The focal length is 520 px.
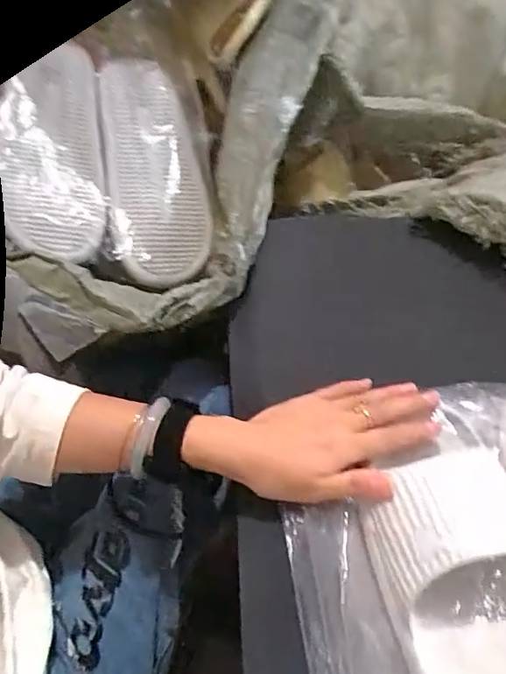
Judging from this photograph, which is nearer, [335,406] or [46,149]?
[335,406]

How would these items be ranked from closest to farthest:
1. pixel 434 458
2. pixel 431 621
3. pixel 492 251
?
pixel 431 621
pixel 434 458
pixel 492 251

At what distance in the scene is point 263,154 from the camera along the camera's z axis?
567 mm

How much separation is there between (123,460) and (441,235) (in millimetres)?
367

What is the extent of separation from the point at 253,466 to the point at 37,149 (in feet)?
1.317

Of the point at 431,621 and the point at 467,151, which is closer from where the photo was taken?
the point at 431,621

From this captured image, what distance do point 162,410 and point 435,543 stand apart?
0.710 ft

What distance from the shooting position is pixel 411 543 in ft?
1.102

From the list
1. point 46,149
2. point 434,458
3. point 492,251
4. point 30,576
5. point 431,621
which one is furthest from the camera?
point 46,149

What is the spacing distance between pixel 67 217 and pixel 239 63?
32.2cm

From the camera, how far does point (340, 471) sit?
375 mm

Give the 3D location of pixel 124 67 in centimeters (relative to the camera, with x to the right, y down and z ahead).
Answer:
(-15.6, -32.7, 62.9)

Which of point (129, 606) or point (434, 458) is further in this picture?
point (129, 606)

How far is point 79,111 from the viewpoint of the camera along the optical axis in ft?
1.997

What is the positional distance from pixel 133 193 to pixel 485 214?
37.9 cm

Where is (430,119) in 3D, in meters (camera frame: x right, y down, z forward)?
(0.219, -0.269, 0.638)

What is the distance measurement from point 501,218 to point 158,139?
14.68 inches

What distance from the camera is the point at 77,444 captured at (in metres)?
0.404

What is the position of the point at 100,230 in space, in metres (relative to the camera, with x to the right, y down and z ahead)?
(-0.160, -0.111, 0.541)

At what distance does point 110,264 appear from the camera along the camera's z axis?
1.778 ft

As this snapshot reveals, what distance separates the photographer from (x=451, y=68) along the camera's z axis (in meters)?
0.801

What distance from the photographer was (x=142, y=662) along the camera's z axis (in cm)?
43.7

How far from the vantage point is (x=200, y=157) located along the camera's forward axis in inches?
25.74
